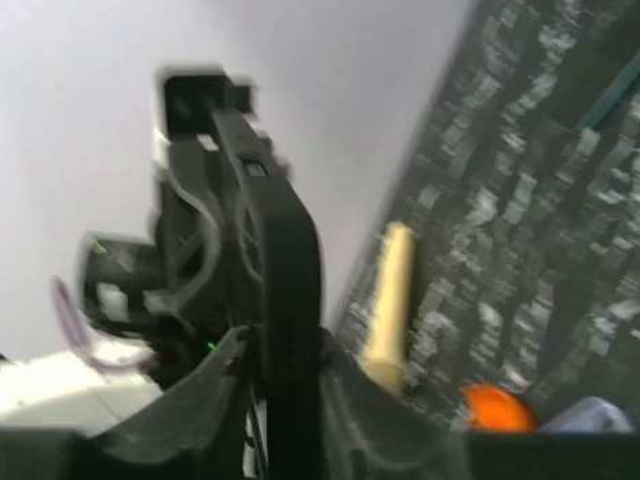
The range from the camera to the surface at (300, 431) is 4.5 inches.
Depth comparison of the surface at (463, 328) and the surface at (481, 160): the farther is the surface at (481, 160).
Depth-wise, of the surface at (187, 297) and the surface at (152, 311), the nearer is the surface at (187, 297).
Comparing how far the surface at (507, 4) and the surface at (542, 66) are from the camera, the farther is the surface at (507, 4).
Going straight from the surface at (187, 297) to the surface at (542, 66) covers 21.4 inches.
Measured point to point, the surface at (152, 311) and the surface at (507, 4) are 25.7 inches apart.
